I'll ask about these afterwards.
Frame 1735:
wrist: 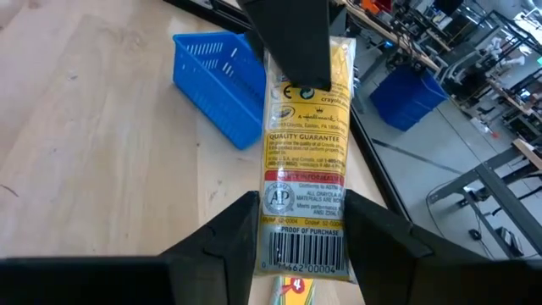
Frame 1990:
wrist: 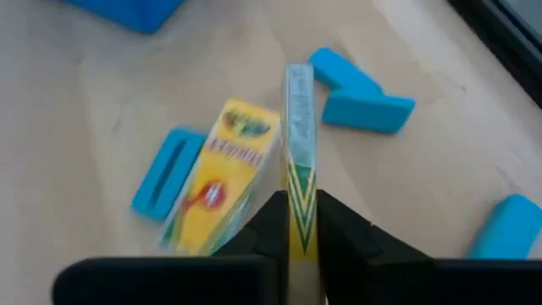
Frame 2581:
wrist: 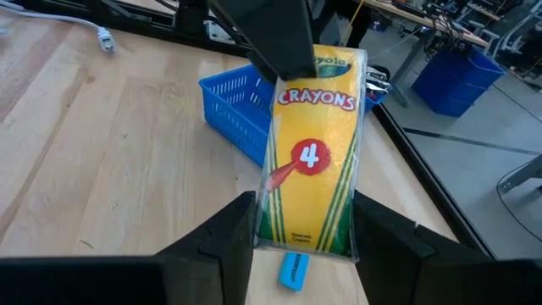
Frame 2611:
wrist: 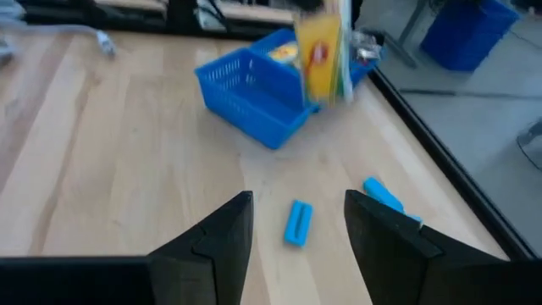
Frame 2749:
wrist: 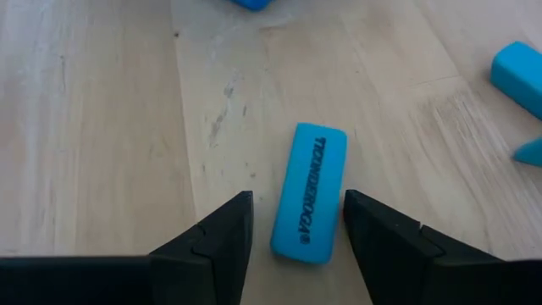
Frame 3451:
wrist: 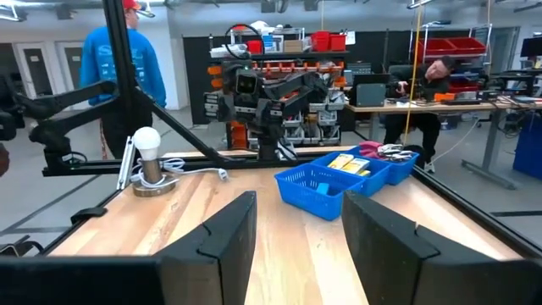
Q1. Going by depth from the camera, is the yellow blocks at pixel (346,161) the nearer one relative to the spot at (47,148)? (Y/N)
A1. Y

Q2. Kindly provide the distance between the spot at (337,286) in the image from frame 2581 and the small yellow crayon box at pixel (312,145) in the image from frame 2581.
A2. 0.216 m

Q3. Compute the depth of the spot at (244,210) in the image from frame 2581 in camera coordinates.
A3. 0.084 m

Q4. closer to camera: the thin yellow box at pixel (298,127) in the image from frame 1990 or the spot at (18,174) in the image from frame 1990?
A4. The thin yellow box at pixel (298,127) in the image from frame 1990

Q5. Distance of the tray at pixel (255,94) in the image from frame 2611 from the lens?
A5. 0.442 m

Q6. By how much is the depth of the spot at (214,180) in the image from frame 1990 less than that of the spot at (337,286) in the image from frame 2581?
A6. 0.116 m

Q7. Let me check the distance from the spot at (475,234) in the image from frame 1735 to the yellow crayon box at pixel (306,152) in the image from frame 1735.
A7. 3.215 m

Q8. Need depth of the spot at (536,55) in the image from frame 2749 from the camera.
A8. 0.124 m

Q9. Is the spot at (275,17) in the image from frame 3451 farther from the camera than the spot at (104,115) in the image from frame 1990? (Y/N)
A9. Y

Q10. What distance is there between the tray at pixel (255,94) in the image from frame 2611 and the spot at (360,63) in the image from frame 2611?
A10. 0.204 m

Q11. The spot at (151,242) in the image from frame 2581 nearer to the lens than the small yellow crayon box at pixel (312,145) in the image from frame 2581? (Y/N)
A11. N

